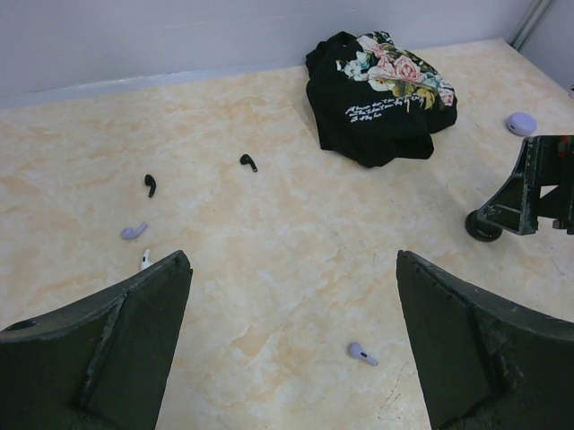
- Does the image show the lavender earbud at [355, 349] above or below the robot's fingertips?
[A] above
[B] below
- B
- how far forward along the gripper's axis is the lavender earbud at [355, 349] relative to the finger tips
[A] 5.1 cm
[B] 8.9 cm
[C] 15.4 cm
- A
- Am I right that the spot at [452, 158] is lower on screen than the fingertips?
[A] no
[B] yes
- A
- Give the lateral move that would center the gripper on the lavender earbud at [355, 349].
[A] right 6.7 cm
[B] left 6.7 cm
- A
